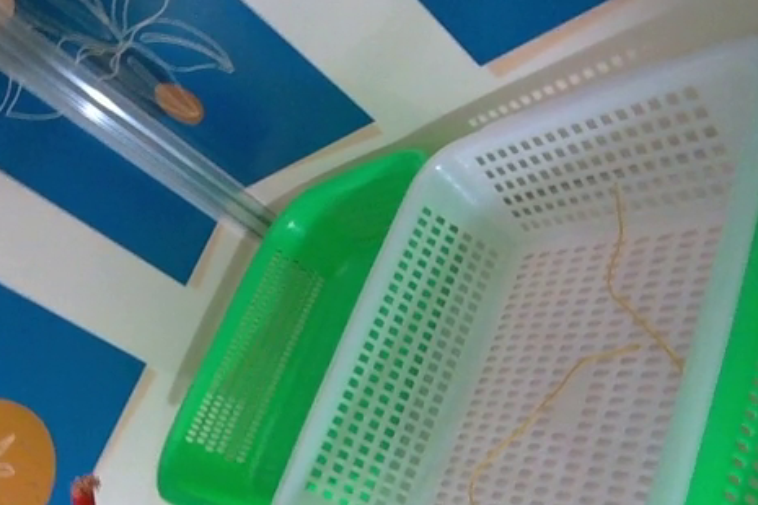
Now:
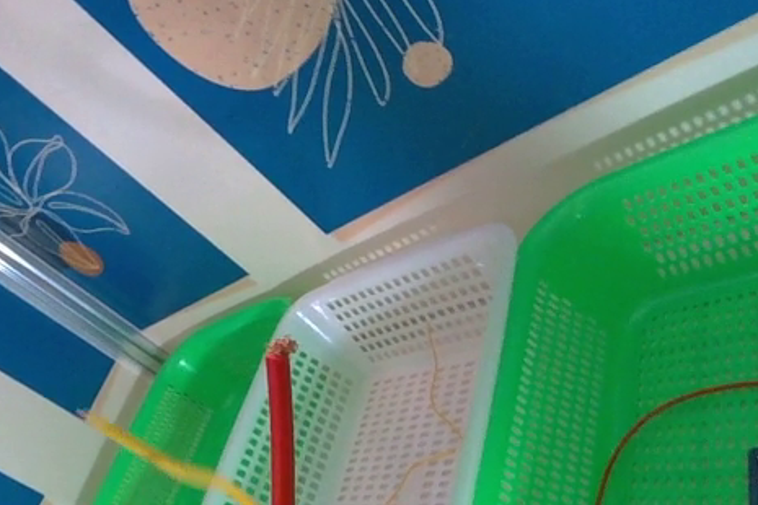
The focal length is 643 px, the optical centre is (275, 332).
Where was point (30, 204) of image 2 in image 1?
[119, 38]
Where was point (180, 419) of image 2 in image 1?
[288, 288]
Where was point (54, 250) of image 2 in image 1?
[149, 94]
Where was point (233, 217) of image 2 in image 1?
[361, 46]
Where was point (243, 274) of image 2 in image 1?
[367, 121]
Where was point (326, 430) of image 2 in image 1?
[464, 311]
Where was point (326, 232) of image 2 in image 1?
[480, 63]
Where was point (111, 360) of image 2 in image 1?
[213, 221]
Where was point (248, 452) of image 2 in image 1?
[373, 334]
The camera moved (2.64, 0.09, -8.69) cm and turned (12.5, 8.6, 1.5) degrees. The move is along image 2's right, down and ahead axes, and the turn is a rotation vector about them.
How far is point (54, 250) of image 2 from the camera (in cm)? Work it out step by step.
In image 1: (149, 94)
Lens distortion: small
Without the rotation = (149, 94) rotated by (-12.5, -8.6, -1.5) degrees = (50, 242)
Parallax in y = 242 - 250 = -8 px, too small to triangulate
Depth by eye ≈ 80.9 cm
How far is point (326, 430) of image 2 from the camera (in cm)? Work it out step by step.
In image 1: (464, 311)
Lens distortion: small
Without the rotation = (464, 311) rotated by (-12.5, -8.6, -1.5) degrees = (366, 448)
Parallax in x = 366 - 326 = 40 px
Pixels from centre = 366 - 275 = 91 px
Depth = (focal length · move right - pixels from centre · move ahead) / parallax = (643 · 2.64 - 91 · (-8.69)) / 40 = (1697.52 - (-790.79)) / 40 = 2488.31 / 40 = 62.2 cm
